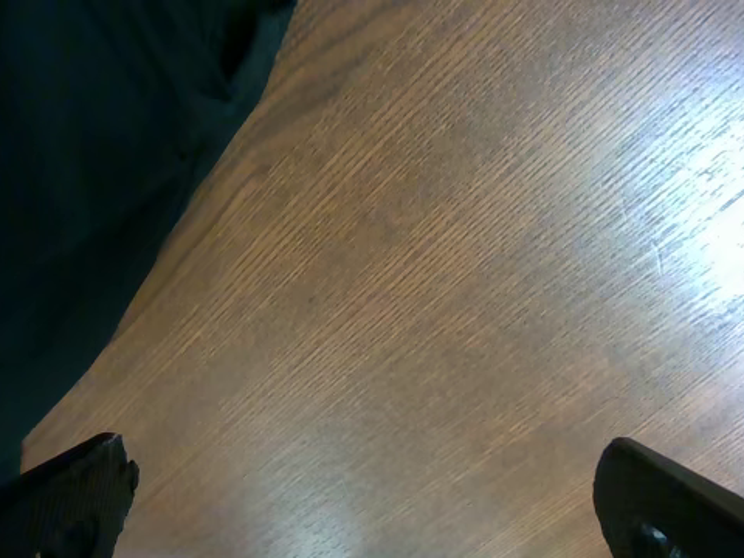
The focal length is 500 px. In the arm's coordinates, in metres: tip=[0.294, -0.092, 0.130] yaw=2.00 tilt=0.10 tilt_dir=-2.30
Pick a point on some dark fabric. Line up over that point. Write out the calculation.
Dark fabric: pixel (62, 109)
Going straight down, the gripper lands at: (376, 250)
Error right in the picture ≈ -0.125 m
Error up in the picture ≈ 0.061 m
Picture right, in the arm's axes = (cos(yaw), sin(yaw)) = (cos(2.00), sin(2.00)) = (-0.416, 0.909)
Picture up, in the arm's axes = (-sin(yaw), cos(yaw)) = (-0.909, -0.416)
Move = error right · picture right + error up · picture up = -0.125 · (-0.416, 0.909) + 0.061 · (-0.909, -0.416) = (-0.003, -0.139) m
Target = tip + move = (0.294, -0.092) + (-0.003, -0.139) = (0.291, -0.231) m
Distance to move = √((-0.003)² + (-0.139)²) = 0.139 m
Lined up before moving (within 0.02 m)? 0.139 ≥ 0.02, so no
